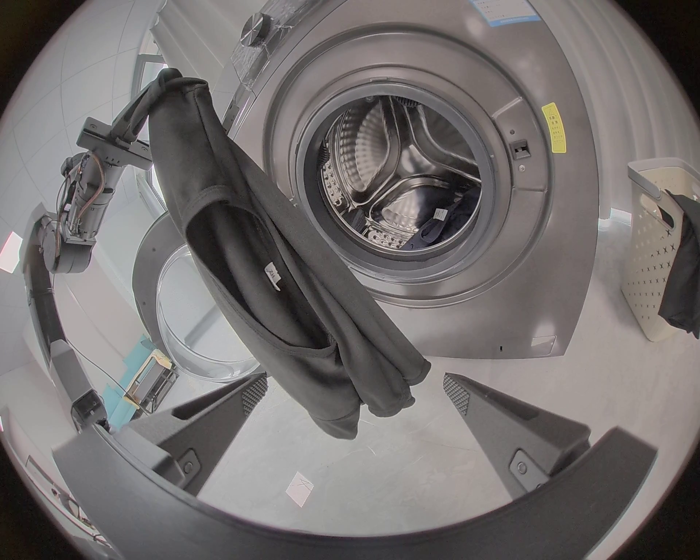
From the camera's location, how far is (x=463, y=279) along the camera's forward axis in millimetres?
301

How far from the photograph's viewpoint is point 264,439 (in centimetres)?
47.5

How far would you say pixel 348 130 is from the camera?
464mm

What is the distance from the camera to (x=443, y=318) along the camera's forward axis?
37.1 centimetres

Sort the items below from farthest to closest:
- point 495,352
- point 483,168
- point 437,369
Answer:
1. point 437,369
2. point 495,352
3. point 483,168

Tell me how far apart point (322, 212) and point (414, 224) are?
341 millimetres

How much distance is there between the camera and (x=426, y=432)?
0.320 m

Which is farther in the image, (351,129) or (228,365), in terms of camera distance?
(351,129)

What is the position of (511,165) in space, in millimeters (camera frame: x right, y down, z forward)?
(184, -131, 155)

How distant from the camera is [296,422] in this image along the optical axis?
1.657 ft

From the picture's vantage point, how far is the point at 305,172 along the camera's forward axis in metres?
0.296

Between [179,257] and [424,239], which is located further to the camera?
[424,239]

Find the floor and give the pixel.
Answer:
(408, 466)

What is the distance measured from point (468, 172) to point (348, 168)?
35.2 cm

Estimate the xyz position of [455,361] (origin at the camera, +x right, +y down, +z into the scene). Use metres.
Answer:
(0.271, 0.211, 0.431)

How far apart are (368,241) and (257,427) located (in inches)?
29.04

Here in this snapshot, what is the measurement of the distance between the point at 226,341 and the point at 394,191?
0.608m

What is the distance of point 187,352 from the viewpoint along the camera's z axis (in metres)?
0.339
